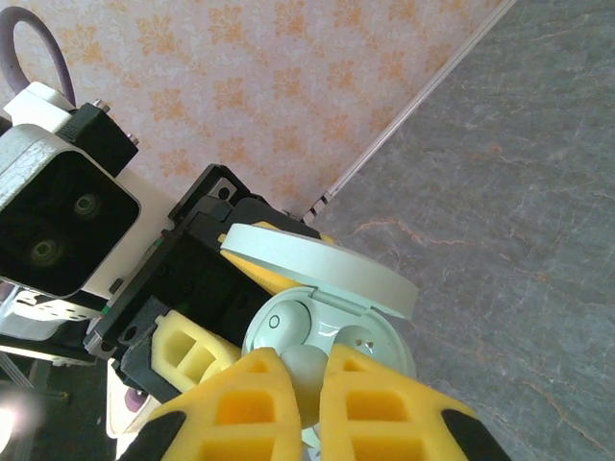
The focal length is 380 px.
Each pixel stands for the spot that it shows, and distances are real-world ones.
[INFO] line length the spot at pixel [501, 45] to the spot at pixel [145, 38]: 0.501 metres.
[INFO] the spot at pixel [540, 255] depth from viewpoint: 0.384 metres.
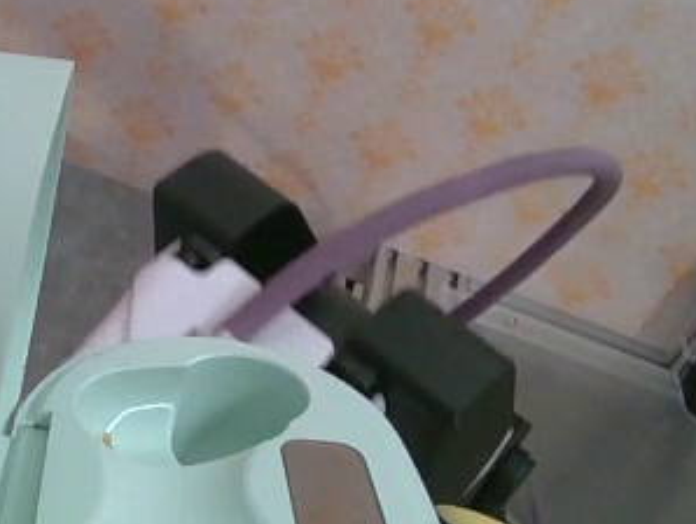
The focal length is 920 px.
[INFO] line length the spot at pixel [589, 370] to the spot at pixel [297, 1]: 0.407 metres.
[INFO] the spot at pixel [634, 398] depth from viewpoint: 0.832 metres.
